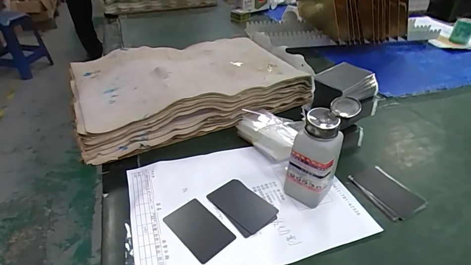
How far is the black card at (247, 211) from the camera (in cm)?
41.6
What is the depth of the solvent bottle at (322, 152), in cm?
39.9
